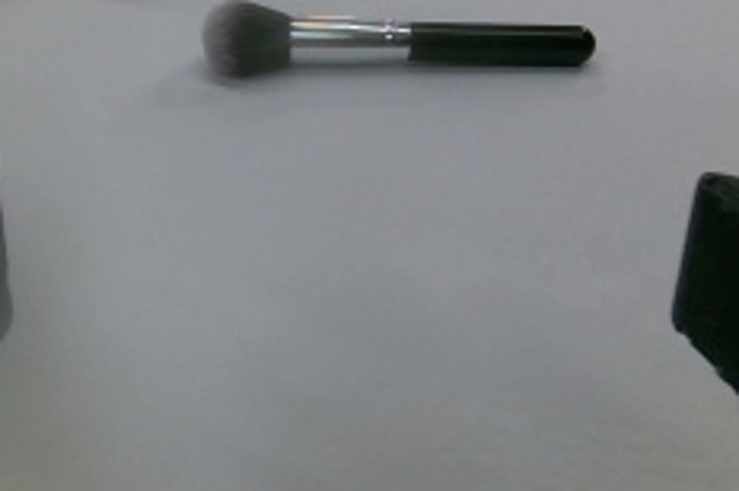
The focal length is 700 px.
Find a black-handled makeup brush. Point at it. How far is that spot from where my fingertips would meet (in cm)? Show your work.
Where the fingertips would meet: pixel (330, 189), depth: about 11.2 cm
Black-handled makeup brush: pixel (250, 33), depth: about 28.6 cm
Ahead = object depth - fingertip depth = 28.6 - 11.2 = 17.4 cm
Right of the fingertips: about -1.9 cm
Down from the fingertips: about -5.4 cm
Total distance = sqrt(ahead^2 + right^2 + down^2) = sqrt(17.4^2 + (-1.9)^2 + (-5.4)^2) = 18.3 cm
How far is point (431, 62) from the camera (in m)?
0.300
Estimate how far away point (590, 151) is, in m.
0.248
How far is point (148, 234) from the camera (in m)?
0.221
